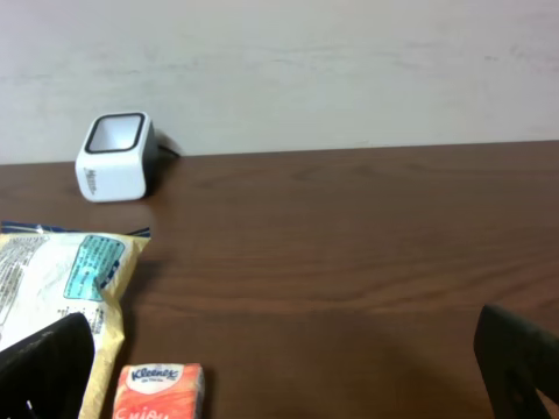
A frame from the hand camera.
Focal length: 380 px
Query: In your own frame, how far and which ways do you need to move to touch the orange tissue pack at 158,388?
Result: Left by 0.071 m, down by 0.123 m and forward by 0.089 m.
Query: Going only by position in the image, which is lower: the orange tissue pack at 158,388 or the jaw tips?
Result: The orange tissue pack at 158,388.
